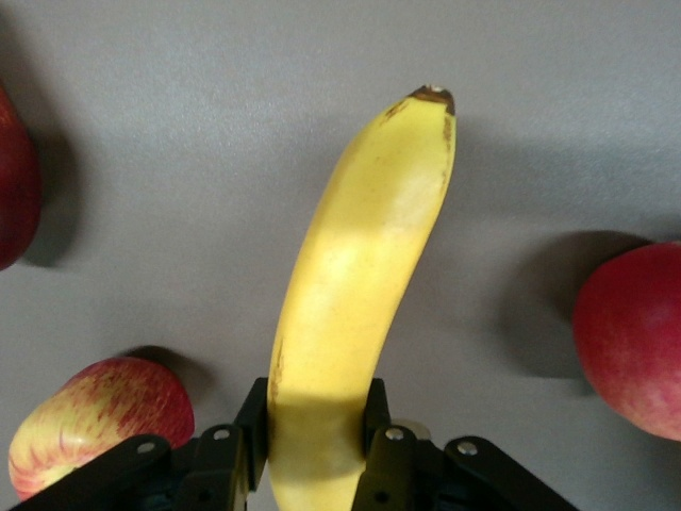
- How far is the streaked apple @ <100, 421> from where the picture was taken? A rough figure will do.
- Approximately 17 centimetres.
- Find the distance between the streaked apple @ <100, 421> and the red pomegranate @ <633, 334>. A rough figure will do.
- It's about 21 centimetres.
- the banana @ <361, 256> further from lens than the red-orange mango @ <12, 182>
(yes/no)
- no
- How far back from the lens is the red pomegranate @ <633, 334>? A rough figure will do.
- 15 centimetres or so.
- I need the actual distance from the banana @ <361, 256> to the spot at pixel <72, 50>, not the on-screen one. A rough figure will do.
- About 17 centimetres apart.
- Find the distance between the spot at pixel <363, 177> and the camera. A rough figure will do.
- Its depth is about 12 centimetres.
